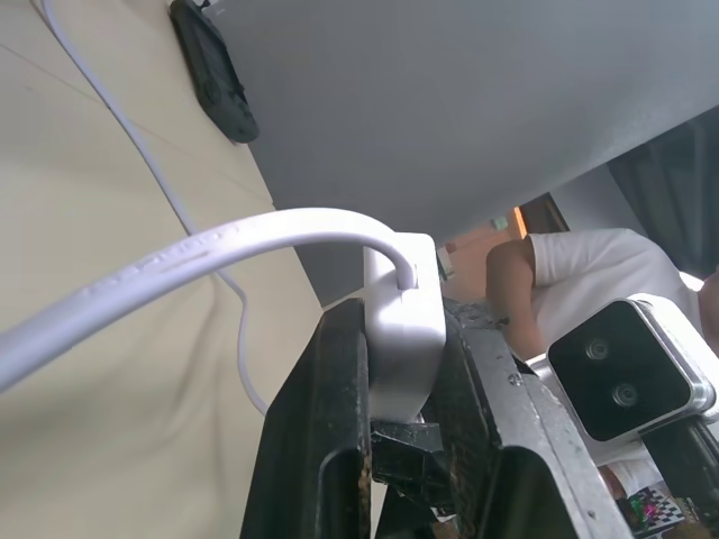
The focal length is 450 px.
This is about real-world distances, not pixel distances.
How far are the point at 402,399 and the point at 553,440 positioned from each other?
0.04 meters

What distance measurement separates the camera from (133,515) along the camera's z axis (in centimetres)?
18.0

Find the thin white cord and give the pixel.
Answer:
[203, 253]

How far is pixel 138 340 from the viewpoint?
23.4 centimetres

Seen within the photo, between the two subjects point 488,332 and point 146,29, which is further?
point 146,29

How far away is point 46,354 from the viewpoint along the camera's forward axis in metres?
0.05

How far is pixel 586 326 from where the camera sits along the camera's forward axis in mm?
167

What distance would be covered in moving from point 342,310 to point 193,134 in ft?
1.41

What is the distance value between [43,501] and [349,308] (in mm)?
145

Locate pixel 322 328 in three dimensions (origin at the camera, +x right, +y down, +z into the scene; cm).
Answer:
(-0.6, 1.0, 7.9)

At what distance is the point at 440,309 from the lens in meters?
0.09

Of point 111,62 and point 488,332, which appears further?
point 111,62

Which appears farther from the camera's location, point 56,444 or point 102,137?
point 102,137

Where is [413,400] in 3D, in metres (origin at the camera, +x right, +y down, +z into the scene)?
(0.012, 0.027, 0.094)

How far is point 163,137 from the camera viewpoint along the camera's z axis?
1.240 feet

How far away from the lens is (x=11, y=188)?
0.20 metres

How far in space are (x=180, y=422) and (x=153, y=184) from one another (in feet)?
0.60

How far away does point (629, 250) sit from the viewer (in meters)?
0.84
